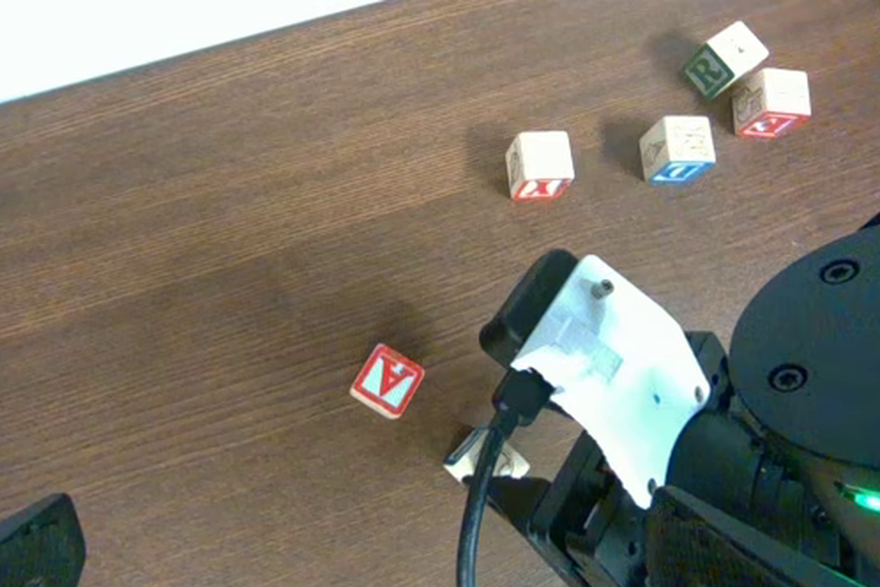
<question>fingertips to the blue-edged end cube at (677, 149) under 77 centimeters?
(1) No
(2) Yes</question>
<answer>2</answer>
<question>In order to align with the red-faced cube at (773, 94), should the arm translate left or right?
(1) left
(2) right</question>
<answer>2</answer>
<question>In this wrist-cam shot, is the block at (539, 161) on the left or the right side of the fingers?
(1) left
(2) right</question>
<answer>2</answer>
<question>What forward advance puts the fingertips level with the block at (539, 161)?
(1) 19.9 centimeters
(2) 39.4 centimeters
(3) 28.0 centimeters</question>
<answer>3</answer>
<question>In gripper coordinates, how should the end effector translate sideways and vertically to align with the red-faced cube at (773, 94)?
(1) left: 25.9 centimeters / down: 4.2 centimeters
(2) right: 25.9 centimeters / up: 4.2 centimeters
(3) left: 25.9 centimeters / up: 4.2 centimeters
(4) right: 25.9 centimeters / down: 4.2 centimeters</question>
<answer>2</answer>
